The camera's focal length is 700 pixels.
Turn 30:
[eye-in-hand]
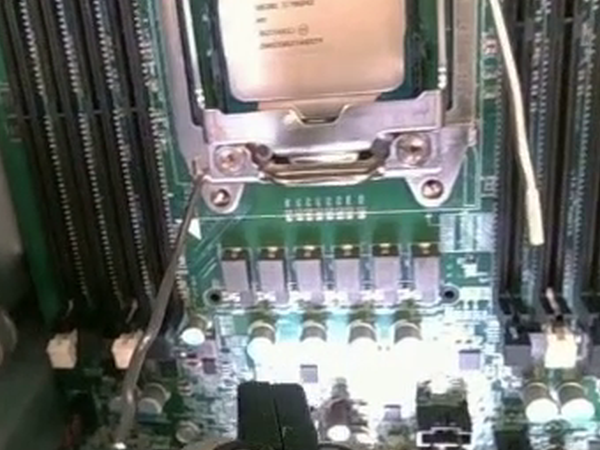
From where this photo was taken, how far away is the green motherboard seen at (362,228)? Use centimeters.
19.4 cm
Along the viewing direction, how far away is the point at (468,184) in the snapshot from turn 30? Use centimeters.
18.7 cm
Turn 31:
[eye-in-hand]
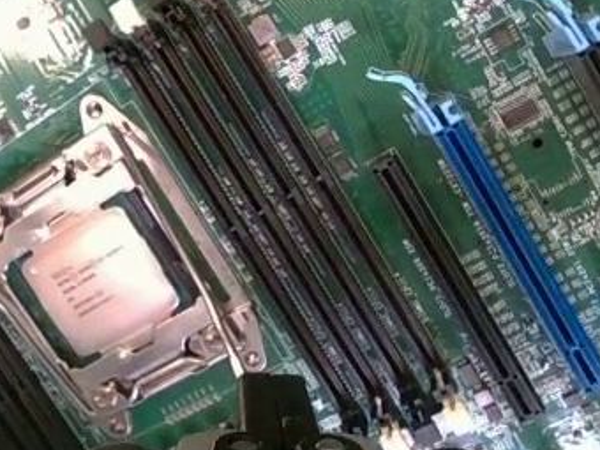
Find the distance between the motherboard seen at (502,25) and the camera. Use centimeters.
20.0 cm
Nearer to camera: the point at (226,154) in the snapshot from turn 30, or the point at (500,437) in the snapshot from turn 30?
the point at (226,154) in the snapshot from turn 30
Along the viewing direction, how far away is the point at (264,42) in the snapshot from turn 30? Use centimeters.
16.7 cm
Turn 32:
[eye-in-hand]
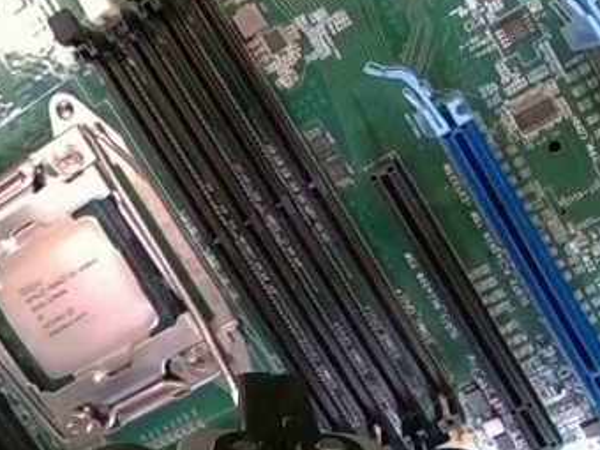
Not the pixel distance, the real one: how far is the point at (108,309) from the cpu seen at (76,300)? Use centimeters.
1.0 cm
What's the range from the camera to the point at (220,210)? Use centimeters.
19.5 cm
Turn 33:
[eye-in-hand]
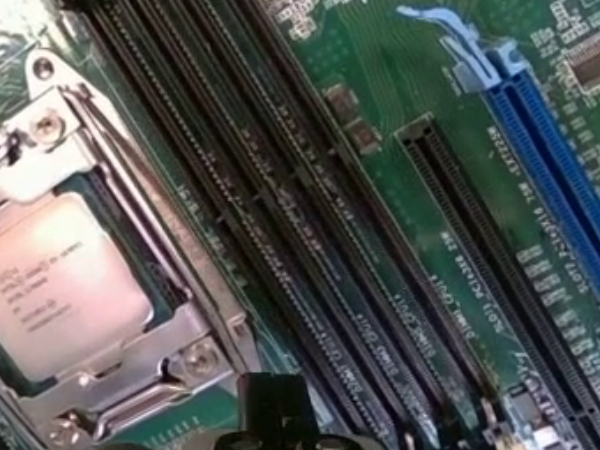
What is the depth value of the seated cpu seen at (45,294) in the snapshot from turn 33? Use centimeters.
17.1 cm
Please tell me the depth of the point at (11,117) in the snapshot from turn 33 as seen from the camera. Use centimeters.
16.9 cm
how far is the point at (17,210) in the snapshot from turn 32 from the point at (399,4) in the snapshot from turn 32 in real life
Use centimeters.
12.1 cm
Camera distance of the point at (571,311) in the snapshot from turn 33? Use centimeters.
17.1 cm
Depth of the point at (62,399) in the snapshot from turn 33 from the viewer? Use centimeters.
18.0 cm
